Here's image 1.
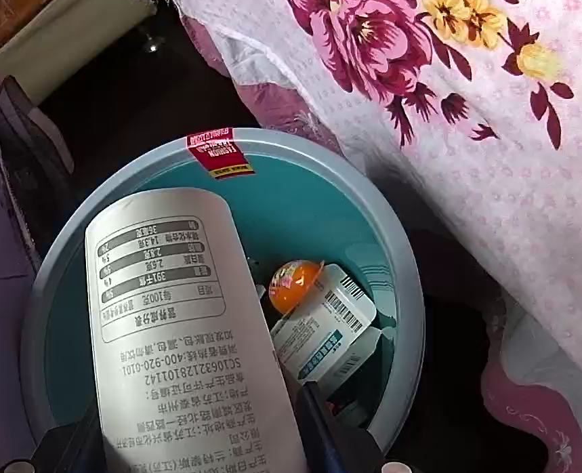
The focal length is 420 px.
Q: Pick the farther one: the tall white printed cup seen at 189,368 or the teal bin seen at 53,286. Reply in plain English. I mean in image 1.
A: The teal bin, by depth.
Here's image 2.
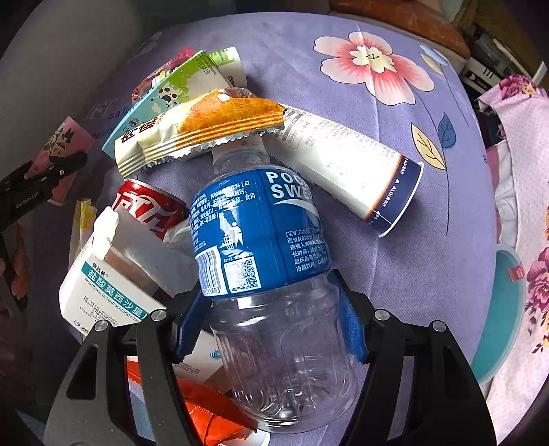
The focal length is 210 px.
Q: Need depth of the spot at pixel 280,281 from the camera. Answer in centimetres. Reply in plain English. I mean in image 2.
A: 7.9 centimeters or so.
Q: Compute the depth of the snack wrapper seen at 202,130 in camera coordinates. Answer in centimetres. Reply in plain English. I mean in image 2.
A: Looks like 8.3 centimeters.
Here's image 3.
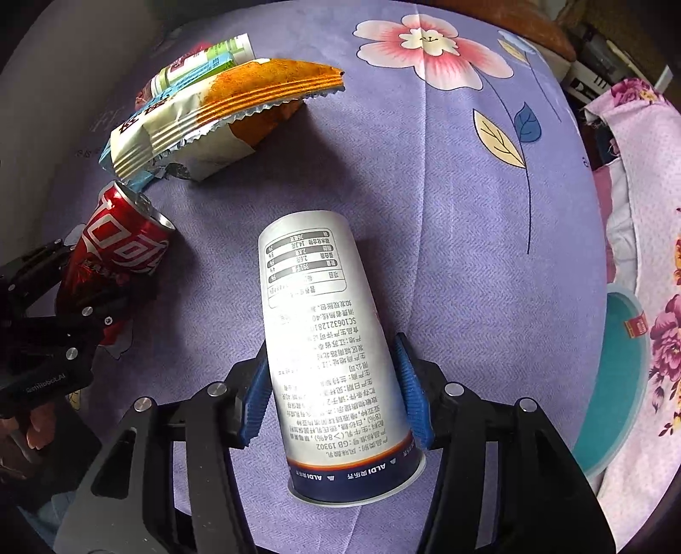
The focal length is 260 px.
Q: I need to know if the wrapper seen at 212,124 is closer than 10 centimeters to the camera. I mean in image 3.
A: yes
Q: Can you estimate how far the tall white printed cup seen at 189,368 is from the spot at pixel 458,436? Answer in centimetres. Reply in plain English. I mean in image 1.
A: The distance is about 42.5 centimeters.
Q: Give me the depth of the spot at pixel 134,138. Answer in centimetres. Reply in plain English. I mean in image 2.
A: Around 8.5 centimeters.
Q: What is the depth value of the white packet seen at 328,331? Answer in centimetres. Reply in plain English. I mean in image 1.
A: It's 30.9 centimeters away.
